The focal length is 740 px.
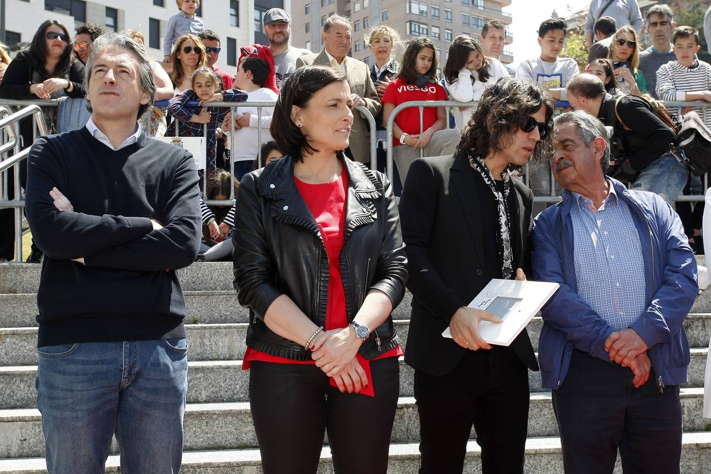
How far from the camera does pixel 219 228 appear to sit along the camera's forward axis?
6058 mm

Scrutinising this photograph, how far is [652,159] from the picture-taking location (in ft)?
18.6

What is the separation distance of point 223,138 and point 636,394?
4.90 meters

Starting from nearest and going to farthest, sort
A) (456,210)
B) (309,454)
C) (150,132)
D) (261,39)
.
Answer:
(309,454) → (456,210) → (150,132) → (261,39)

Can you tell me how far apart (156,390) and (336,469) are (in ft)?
2.27

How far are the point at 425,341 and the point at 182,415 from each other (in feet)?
3.27

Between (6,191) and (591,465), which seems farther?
(6,191)

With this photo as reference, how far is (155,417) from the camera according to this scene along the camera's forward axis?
2598mm

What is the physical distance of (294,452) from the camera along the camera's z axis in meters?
2.52

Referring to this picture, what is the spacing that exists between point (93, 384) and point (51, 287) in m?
0.38

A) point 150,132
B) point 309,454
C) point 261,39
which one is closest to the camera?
point 309,454

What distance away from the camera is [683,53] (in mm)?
7381

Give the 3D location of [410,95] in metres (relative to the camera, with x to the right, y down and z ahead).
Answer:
(0.51, -1.31, 6.77)

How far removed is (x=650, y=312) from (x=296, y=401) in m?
1.48

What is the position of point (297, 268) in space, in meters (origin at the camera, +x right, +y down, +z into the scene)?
(-0.20, 0.11, 2.61)

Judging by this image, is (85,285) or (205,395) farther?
(205,395)

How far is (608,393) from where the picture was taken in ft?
9.72

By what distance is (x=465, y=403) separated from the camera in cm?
292

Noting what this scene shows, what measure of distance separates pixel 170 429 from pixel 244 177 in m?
0.95

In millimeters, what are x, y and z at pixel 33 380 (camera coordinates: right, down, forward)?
(-1806, 802, 4161)

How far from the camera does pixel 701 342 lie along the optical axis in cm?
490

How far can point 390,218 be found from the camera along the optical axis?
9.26ft

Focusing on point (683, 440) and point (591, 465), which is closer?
point (591, 465)
